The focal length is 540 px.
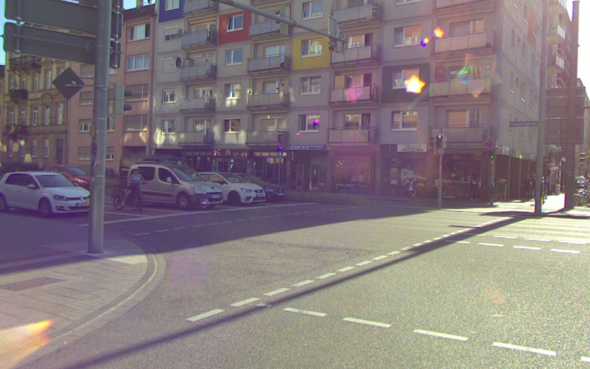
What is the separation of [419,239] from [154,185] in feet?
39.7

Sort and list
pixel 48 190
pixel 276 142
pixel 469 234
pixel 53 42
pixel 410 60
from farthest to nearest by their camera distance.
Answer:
pixel 276 142
pixel 410 60
pixel 48 190
pixel 469 234
pixel 53 42

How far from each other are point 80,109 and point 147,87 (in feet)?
34.7

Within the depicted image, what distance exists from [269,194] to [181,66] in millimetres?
25932

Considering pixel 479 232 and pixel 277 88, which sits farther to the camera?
pixel 277 88

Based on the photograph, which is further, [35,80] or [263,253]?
[35,80]

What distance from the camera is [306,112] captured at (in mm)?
41470

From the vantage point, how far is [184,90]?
47.7m

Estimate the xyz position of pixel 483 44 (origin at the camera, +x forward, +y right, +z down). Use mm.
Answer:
(35706, 11910, -8681)

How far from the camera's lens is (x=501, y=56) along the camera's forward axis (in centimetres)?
3446

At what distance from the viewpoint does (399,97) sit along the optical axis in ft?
124

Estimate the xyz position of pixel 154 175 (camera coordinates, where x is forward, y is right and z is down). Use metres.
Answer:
(20.98, -5.63, -0.33)

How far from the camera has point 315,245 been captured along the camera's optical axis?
11.3 meters

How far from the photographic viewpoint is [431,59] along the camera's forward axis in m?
36.5

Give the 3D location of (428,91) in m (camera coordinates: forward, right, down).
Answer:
(36.69, 8.72, -5.98)

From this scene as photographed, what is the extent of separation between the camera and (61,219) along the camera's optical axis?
16133 mm

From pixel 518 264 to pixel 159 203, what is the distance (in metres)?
16.2

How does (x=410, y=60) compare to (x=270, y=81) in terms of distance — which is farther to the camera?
(x=270, y=81)

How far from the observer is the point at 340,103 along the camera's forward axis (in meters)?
39.5

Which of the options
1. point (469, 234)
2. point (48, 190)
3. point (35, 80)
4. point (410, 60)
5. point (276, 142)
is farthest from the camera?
point (35, 80)

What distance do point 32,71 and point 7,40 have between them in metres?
58.4

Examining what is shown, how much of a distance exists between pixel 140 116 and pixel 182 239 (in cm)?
4123

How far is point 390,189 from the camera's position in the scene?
40788 millimetres
